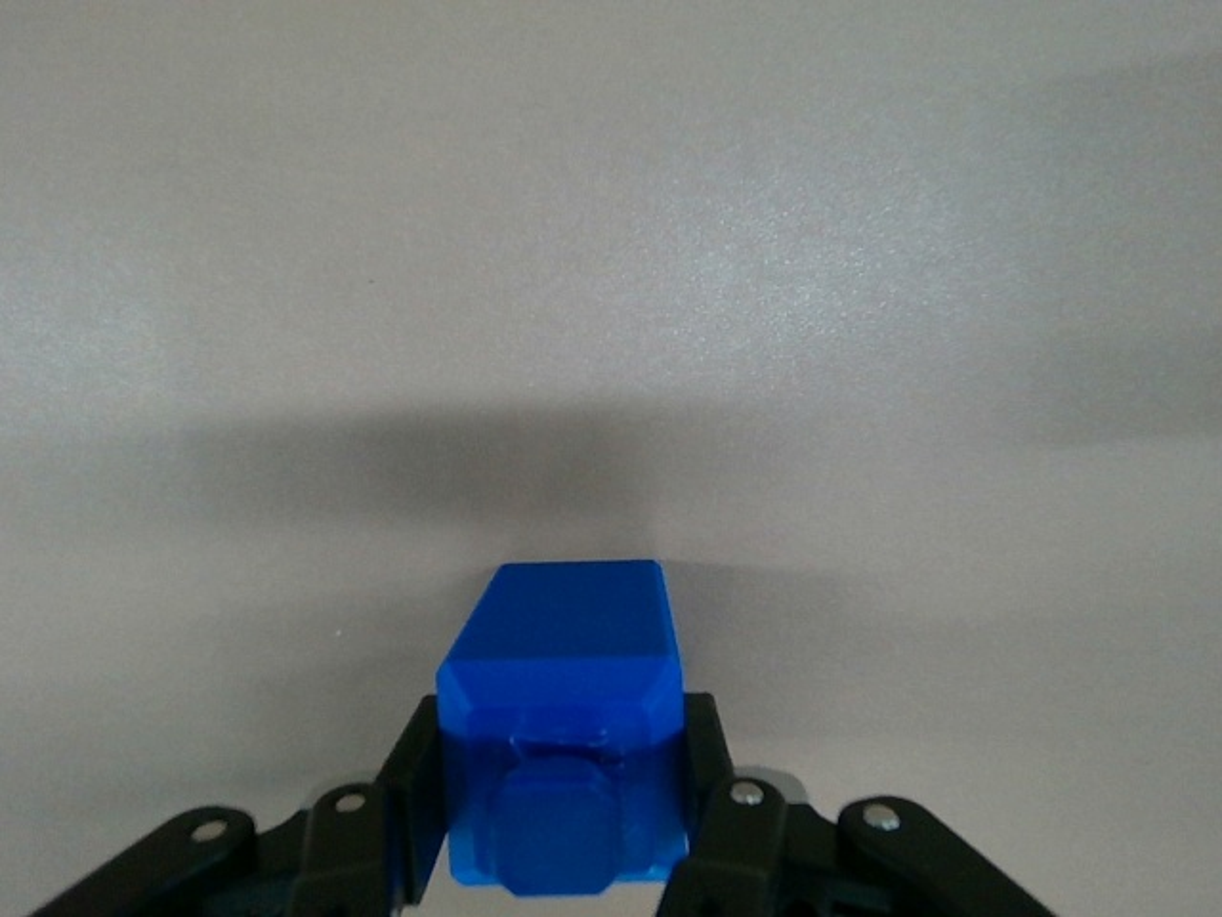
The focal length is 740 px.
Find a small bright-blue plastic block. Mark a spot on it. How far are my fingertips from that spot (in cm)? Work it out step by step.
Where the fingertips would meet: pixel (573, 712), depth: about 15.5 cm
Small bright-blue plastic block: pixel (562, 673), depth: about 13.8 cm
Ahead = object depth - fingertip depth = 13.8 - 15.5 = -1.7 cm
Right of the fingertips: about -0.1 cm
Down from the fingertips: about -1.3 cm
Total distance = sqrt(ahead^2 + right^2 + down^2) = sqrt((-1.7)^2 + (-0.1)^2 + (-1.3)^2) = 2.1 cm
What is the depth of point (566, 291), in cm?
18.9
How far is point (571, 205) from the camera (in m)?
0.186
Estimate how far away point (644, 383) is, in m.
0.191
